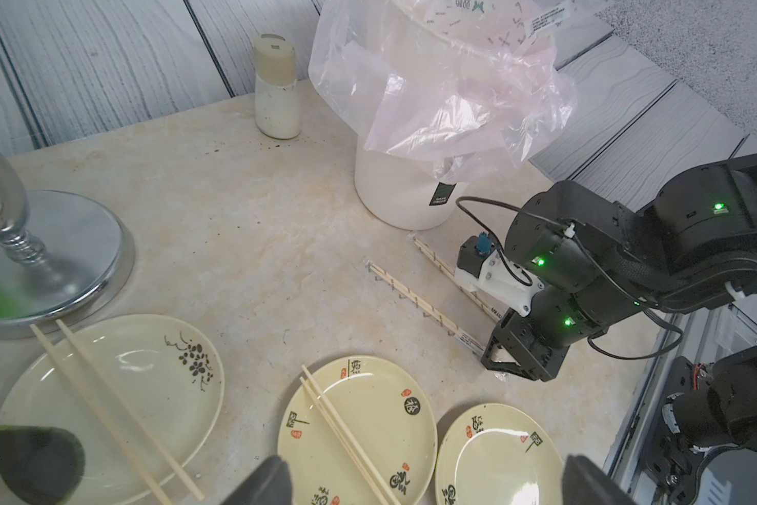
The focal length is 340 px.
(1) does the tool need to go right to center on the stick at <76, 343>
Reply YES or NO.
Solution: NO
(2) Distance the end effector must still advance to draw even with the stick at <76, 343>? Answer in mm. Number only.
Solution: 176
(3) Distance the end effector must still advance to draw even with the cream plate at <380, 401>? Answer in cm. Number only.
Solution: 20
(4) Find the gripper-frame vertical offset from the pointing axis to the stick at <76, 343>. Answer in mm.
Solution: 95 down
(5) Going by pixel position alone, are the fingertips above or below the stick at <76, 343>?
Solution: below
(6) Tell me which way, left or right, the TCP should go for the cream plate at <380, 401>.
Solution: left
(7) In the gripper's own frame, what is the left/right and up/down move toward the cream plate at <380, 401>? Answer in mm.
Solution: 39 to the left; 185 down
